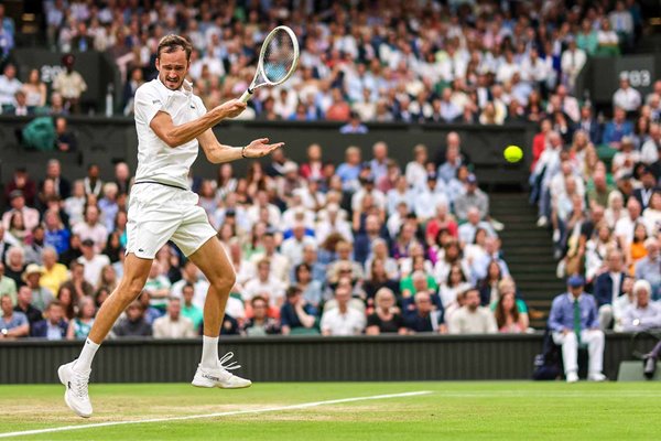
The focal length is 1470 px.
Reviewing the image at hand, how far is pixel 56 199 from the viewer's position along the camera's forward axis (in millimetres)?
21828

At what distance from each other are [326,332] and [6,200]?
20.6ft

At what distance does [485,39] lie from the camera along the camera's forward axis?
96.8 ft

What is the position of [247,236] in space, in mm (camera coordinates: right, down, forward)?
(-1211, 233, 21406)

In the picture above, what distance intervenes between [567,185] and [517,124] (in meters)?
3.42

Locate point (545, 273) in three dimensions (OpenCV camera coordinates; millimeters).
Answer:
(3390, 841, 23141)

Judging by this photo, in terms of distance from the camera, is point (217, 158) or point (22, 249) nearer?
point (217, 158)

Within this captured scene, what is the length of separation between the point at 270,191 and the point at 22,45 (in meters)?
7.84

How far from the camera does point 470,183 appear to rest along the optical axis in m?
23.5

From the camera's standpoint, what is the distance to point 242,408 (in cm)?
1042

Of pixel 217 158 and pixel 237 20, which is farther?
pixel 237 20

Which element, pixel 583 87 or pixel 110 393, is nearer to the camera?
pixel 110 393

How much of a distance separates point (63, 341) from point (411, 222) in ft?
19.4

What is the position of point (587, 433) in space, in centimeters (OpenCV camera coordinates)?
(144, 119, 820)

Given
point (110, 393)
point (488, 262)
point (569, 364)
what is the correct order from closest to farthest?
point (110, 393) → point (569, 364) → point (488, 262)

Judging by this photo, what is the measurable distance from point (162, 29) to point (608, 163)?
859 centimetres

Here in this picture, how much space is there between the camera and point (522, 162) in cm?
2631

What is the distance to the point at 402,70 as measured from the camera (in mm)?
27172

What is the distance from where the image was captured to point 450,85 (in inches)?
1089

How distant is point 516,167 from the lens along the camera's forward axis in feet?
86.9

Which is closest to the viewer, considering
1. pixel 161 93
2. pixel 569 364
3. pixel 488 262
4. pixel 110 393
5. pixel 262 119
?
pixel 161 93

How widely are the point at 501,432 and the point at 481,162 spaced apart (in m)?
18.2

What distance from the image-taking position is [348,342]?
18.9 meters
